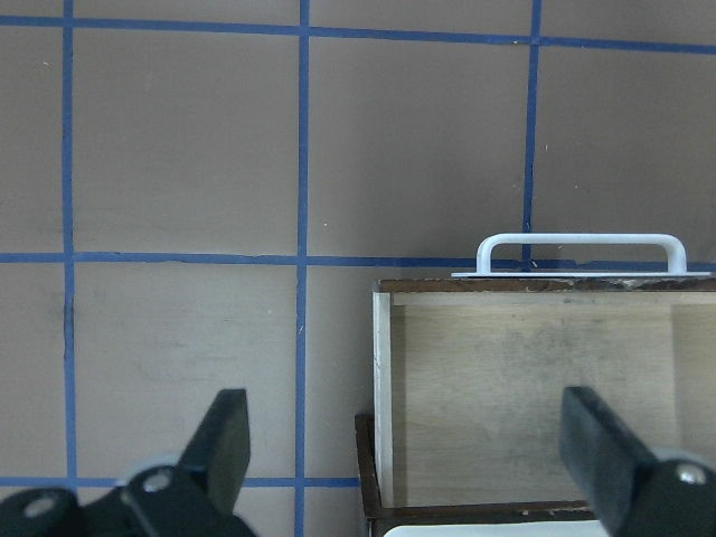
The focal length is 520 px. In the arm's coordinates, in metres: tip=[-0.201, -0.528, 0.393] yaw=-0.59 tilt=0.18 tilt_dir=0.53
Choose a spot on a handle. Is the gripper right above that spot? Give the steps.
Handle: at (669, 243)
Spot straight below the gripper: (357, 289)
Error right in the image ~ 0.241 m
Error up in the image ~ 0.043 m
Image right, in the arm's axes = (cos(yaw), sin(yaw)) = (cos(-0.59), sin(-0.59)) = (0.831, -0.556)
Image up, in the arm's axes = (-sin(yaw), cos(yaw)) = (0.556, 0.831)
Move = error right * image right + error up * image up = 0.241 * (0.831, -0.556) + 0.043 * (0.556, 0.831) = (0.224, -0.098) m
Goal = tip + move = (-0.201, -0.528) + (0.224, -0.098) = (0.023, -0.626) m
Distance to move = sqrt(0.224**2 + (-0.098)**2) = 0.244 m
Lined up (within 0.02 m)? 0.244 >= 0.02, so no
